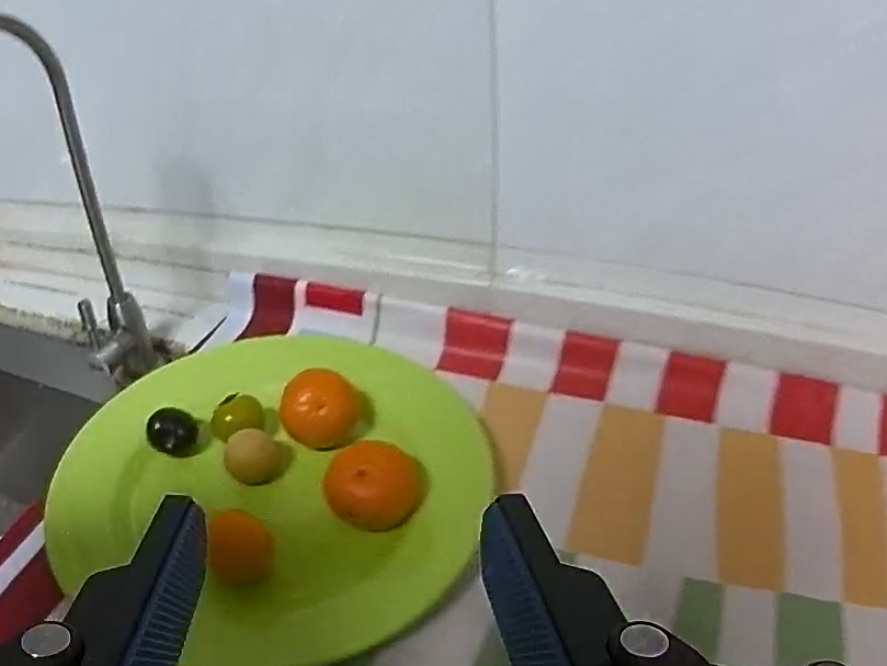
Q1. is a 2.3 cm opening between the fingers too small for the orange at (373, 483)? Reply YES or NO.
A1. YES

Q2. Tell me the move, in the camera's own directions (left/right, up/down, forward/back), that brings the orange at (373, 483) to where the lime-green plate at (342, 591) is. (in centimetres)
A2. 1.3 cm to the left, 4.4 cm down and 1.7 cm back

